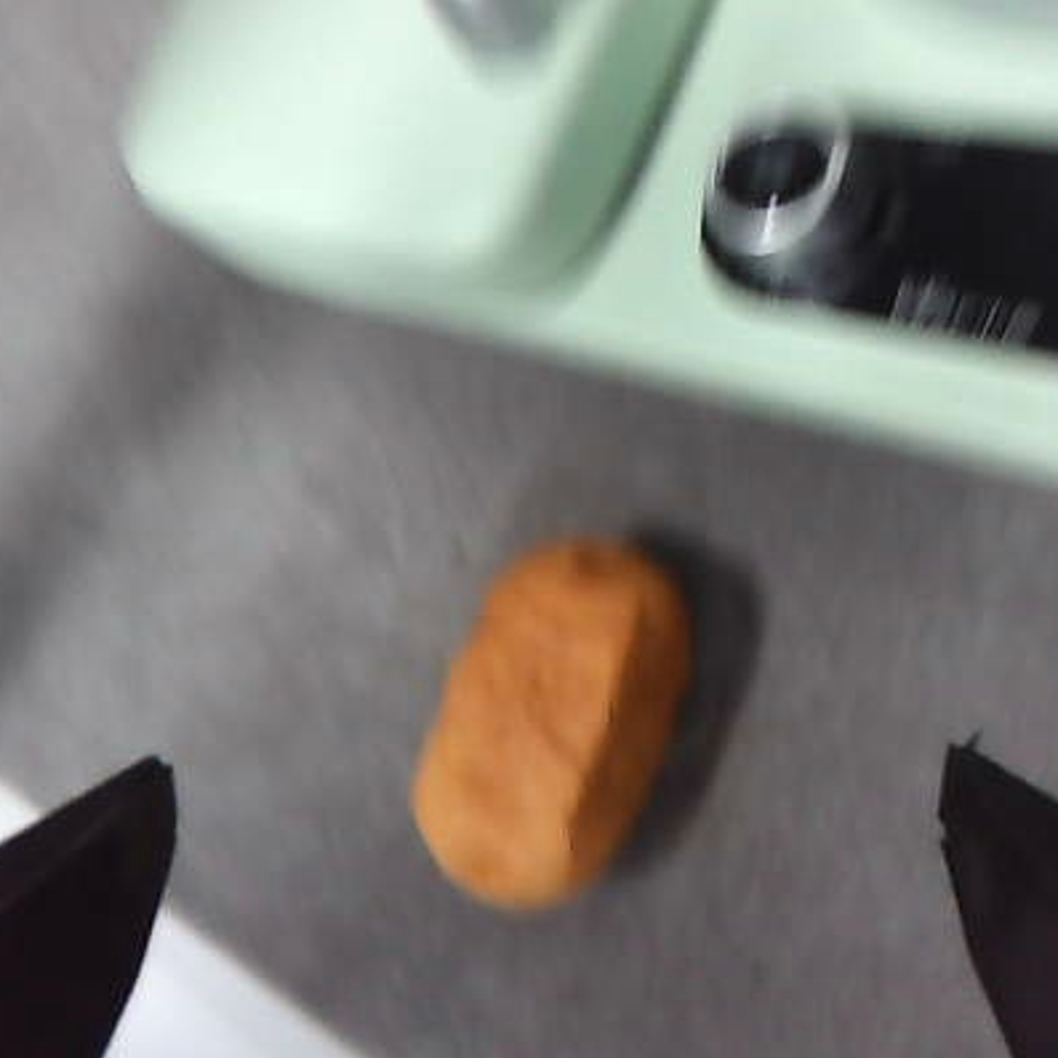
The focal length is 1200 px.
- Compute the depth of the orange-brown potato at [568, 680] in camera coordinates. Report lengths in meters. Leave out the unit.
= 0.285
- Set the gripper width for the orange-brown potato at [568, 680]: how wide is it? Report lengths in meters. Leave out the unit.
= 0.057
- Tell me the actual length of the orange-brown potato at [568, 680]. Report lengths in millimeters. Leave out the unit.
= 92
